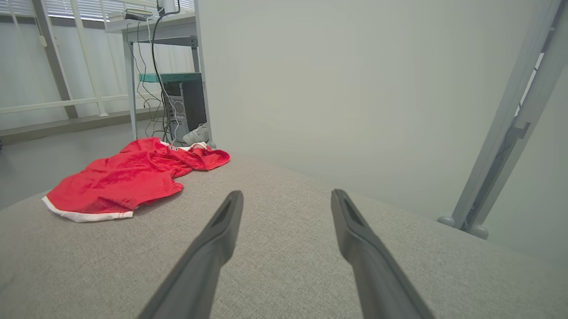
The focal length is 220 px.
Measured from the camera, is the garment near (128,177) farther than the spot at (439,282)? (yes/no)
yes

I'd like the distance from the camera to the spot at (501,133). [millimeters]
451mm

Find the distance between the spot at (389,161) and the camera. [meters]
0.602m

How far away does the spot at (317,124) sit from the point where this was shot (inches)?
27.3in

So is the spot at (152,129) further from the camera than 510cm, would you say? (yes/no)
no

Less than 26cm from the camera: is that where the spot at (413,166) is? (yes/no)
no

